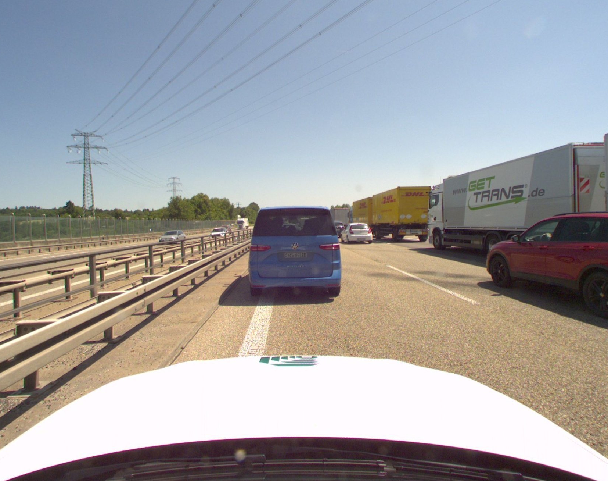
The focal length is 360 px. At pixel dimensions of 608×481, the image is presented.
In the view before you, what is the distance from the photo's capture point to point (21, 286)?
219 inches

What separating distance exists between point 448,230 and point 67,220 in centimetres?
3797

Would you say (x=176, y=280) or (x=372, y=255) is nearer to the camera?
(x=176, y=280)

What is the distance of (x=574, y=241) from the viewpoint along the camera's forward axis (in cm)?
636

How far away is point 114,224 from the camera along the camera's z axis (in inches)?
1864

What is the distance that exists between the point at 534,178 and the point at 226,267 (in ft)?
34.2

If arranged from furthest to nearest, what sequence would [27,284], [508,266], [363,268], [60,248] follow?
[60,248], [363,268], [508,266], [27,284]

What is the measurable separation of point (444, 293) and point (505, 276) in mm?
1643

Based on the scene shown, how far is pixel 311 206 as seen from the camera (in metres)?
7.53

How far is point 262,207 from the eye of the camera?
716 centimetres

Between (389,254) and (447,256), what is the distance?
8.02 feet

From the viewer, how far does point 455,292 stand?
7767 mm

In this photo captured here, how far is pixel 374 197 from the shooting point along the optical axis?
33.2m

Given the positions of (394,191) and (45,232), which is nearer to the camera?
(394,191)

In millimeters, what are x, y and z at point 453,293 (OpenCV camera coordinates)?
(3066, 1067, 7665)

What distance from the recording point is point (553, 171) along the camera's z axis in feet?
36.6

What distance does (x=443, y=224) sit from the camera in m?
18.5

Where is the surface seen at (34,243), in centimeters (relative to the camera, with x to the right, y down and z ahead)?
(-2513, 26, 3178)

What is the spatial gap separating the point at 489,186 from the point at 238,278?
10.7 m

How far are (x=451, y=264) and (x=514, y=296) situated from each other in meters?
5.49

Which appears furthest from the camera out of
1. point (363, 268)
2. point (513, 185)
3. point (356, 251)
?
point (356, 251)

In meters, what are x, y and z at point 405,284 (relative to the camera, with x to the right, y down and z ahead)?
(2.38, 1.02, 8.71)

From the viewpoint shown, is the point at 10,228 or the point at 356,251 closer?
the point at 356,251
